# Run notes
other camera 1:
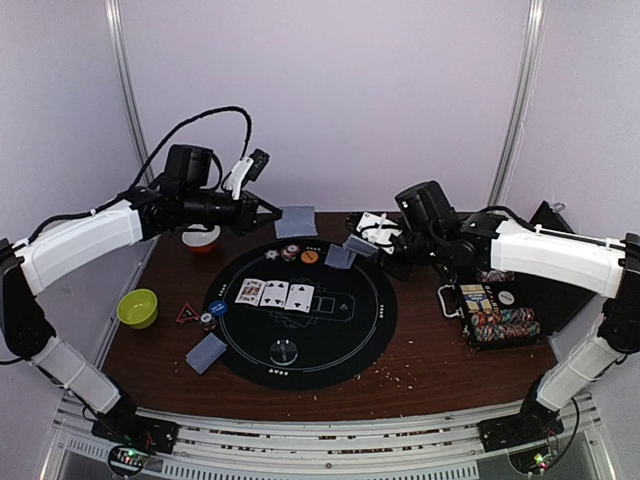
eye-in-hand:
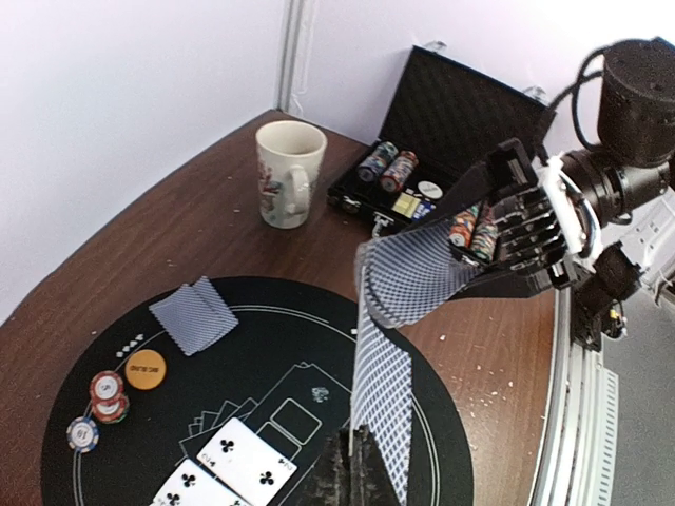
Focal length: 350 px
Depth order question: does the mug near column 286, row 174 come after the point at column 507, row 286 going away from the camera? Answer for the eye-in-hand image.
yes

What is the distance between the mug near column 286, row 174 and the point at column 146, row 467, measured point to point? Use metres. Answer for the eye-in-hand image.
Close to 0.378 m.

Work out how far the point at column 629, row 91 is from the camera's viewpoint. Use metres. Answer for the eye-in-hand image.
0.127 m.

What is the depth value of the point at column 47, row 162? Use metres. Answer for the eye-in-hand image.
Depth: 0.329 m.

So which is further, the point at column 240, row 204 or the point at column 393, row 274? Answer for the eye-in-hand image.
The point at column 240, row 204 sits farther back.

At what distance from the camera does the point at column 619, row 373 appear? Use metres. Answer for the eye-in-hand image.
Roughly 0.464 m from the viewpoint.

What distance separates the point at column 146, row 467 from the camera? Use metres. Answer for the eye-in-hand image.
The point at column 146, row 467 sits about 0.279 m away.

